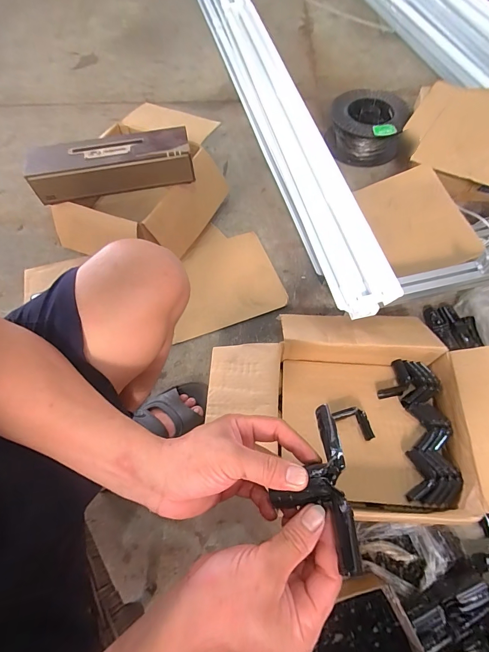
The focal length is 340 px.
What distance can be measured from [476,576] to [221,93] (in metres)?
1.532

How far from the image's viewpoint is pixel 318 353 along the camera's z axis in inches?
27.40

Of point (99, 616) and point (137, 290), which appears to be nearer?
point (137, 290)

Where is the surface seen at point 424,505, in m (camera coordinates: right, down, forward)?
(0.315, 0.314, 0.591)

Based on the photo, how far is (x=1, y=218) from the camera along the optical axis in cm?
103.0

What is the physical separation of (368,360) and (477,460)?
24.7 cm

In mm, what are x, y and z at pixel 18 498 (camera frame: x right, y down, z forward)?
(-257, 196, 383)

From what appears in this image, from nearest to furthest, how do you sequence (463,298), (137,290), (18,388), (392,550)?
1. (18,388)
2. (137,290)
3. (392,550)
4. (463,298)

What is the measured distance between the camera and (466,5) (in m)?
1.368

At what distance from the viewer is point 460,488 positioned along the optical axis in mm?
584

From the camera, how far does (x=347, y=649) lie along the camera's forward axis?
0.520 meters

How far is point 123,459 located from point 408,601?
1.857ft

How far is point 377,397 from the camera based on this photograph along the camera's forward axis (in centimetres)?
68.9

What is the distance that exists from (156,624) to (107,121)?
4.710 ft

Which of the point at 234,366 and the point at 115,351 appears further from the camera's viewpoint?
the point at 234,366

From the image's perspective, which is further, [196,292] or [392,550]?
[196,292]

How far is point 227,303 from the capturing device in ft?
2.710

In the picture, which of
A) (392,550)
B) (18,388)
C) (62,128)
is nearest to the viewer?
(18,388)

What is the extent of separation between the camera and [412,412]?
2.207 feet

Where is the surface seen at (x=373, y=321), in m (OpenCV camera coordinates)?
(0.277, -0.009, 0.723)

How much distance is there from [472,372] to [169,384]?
0.595 metres

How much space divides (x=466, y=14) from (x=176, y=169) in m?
1.507

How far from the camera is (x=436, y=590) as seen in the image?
1.792 ft
